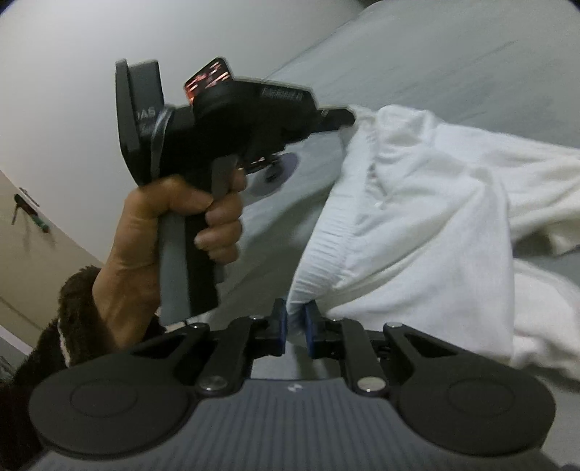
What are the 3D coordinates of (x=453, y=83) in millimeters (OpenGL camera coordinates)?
(217, 211, -269)

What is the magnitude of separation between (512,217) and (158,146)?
21.9cm

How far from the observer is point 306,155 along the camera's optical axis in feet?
1.19

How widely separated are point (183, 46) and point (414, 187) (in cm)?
163.7

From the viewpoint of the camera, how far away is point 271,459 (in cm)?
3.5

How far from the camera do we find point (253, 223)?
0.34m

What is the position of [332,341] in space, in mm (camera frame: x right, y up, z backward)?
(14, -36, -91)

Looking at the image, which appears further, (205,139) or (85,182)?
(85,182)

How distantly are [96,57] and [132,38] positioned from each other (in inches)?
9.92

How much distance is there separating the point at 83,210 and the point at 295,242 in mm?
1346

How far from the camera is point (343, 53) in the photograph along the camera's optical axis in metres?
0.64

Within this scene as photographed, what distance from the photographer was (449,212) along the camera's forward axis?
13.5 cm

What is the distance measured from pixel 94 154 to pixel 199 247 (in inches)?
51.11

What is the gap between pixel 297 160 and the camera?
1.212 ft

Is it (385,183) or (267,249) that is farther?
(267,249)

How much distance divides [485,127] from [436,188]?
0.458ft

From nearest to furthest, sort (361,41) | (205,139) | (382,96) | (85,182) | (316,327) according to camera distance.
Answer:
1. (316,327)
2. (205,139)
3. (382,96)
4. (361,41)
5. (85,182)

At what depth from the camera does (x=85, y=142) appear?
3.161 feet

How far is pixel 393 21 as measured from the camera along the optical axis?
2.164 ft

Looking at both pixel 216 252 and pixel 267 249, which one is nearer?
pixel 216 252

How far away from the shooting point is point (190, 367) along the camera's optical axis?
0.07 meters

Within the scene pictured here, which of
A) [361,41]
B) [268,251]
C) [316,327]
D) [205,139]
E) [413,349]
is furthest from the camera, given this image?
[361,41]

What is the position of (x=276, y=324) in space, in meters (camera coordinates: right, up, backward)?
(-0.006, -0.033, -0.103)
